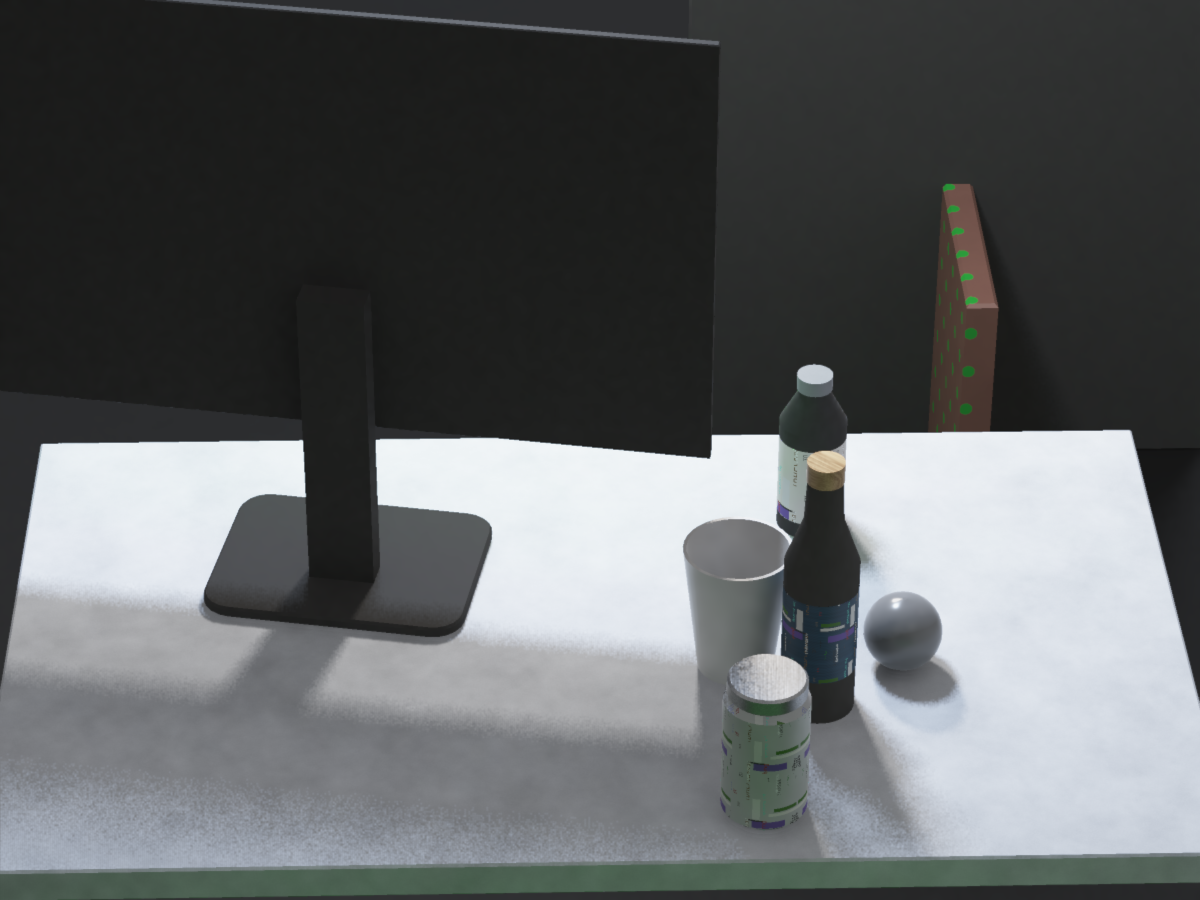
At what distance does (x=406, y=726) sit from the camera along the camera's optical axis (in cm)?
309.5

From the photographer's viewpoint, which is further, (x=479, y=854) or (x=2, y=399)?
(x=2, y=399)

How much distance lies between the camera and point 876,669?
10.365ft

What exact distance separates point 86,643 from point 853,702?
2.058ft

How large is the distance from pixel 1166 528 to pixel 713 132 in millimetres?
1855

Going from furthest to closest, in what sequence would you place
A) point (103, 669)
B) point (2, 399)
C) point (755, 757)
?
point (2, 399) > point (103, 669) > point (755, 757)

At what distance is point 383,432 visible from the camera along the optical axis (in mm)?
4872

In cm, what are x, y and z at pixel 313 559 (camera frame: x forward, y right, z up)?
(323.6, -23.8, -9.1)

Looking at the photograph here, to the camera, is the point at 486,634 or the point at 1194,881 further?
the point at 486,634

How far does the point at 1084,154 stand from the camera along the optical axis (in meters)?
4.603

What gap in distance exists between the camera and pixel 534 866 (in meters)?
2.957

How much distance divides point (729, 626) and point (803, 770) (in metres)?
0.174

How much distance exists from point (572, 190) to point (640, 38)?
0.146 m

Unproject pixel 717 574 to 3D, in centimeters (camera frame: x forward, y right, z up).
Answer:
(315.7, 9.5, -10.1)

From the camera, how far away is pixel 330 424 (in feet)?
10.359

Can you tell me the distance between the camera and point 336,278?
3.110 meters

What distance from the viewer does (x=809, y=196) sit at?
182.10 inches

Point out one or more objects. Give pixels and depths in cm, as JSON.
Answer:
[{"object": "cup", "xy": [734, 590], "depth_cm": 307.3}, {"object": "bottle", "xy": [823, 592], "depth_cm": 302.8}]
